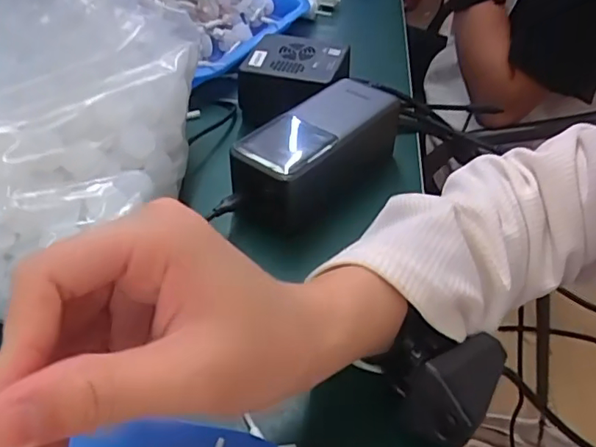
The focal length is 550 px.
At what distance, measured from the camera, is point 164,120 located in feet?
1.123

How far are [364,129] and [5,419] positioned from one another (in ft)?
0.956

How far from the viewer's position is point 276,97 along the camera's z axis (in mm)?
439

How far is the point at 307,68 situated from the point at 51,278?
32.0 centimetres

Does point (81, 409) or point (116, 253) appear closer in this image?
point (81, 409)

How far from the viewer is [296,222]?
355 mm

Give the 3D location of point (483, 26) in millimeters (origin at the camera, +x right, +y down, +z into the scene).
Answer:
(212, -226, 632)

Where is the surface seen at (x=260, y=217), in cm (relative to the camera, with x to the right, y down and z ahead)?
(-2.4, -0.4, 35.4)

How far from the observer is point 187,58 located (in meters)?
0.376

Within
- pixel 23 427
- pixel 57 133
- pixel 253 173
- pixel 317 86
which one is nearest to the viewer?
pixel 23 427

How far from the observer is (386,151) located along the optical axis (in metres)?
0.410

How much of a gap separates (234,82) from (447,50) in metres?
0.561

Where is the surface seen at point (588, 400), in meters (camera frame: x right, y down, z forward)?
(0.378, 0.230, 0.719)

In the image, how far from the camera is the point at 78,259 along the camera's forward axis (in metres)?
0.155

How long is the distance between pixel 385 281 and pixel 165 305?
9.8 cm

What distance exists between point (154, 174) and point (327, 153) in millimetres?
107

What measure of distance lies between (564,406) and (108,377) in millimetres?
734

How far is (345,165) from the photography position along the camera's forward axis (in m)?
0.366

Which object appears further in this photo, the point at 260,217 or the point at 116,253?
the point at 260,217

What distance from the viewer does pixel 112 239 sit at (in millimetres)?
159

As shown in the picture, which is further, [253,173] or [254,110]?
[254,110]

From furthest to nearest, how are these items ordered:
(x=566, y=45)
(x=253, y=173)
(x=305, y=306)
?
(x=566, y=45) → (x=253, y=173) → (x=305, y=306)

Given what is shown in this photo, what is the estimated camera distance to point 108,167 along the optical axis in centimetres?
30.8
